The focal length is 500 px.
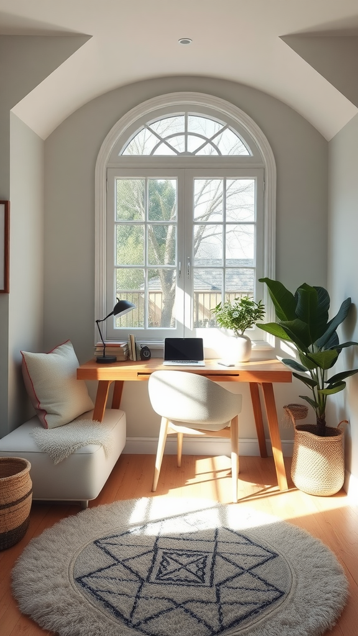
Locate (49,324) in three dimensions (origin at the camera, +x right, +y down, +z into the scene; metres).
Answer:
(-1.03, 0.05, 3.97)

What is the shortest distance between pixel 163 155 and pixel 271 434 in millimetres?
2296

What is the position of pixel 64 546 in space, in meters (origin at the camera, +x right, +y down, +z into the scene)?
(-0.57, 1.13, 2.47)

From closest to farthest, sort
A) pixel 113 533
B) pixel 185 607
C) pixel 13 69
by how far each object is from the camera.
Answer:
pixel 185 607 → pixel 113 533 → pixel 13 69

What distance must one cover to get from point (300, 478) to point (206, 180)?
2339mm

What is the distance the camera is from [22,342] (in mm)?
3512

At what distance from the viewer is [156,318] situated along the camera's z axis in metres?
4.02

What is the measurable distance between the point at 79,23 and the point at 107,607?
311 centimetres

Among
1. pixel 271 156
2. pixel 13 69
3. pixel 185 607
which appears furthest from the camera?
pixel 271 156

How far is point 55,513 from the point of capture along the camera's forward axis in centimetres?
289

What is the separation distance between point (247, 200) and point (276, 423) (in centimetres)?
175

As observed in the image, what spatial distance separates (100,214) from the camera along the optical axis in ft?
12.9

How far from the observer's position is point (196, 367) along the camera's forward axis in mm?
3379

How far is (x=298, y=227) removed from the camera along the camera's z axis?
12.8 feet

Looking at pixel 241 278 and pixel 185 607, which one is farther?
pixel 241 278

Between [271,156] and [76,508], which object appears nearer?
[76,508]

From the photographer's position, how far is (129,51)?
336 centimetres

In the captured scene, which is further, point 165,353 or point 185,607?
point 165,353

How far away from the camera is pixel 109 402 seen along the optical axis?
405 cm

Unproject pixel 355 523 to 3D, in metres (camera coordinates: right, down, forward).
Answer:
(1.00, 1.17, 2.83)

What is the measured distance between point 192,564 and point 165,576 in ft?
0.54

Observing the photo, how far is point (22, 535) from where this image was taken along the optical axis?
2562 mm

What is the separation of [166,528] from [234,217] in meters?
2.38
